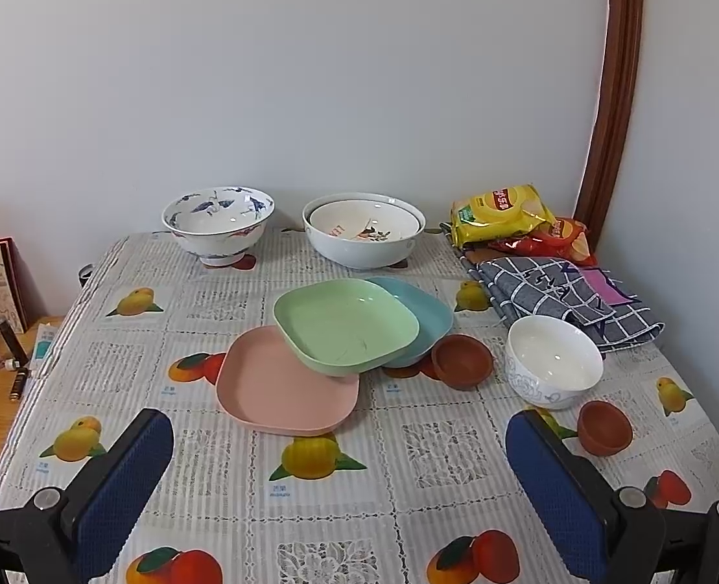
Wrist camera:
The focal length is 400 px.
Input: Work out how far the green plate at (347, 325) is from the camera's viewpoint. Report lengths in inches. No need to be exact.
Output: ~18 inches.
Input: Work out how far the spot at pixel (321, 122) is from the camera's viewpoint. Report lengths in inches. No need to be exact.
Output: ~25 inches.
Input: Work out how far the white bowl at (553, 361) is from the camera's viewpoint. Report lengths in inches. No need to be exact.
Output: ~18 inches.
Input: Work out how far the spot at pixel (502, 573) is from the camera's viewpoint. Report lengths in inches. No need to be exact.
Output: ~10 inches.
Input: Work out how far the fruit-print tablecloth at (334, 497) is from the camera's viewpoint. Report lengths in inches. No need to be exact.
Output: ~12 inches.
Input: Work out how far the pink plate at (286, 390) is from the camera's viewpoint. Report lengths in inches. No need to be exact.
Output: ~16 inches.
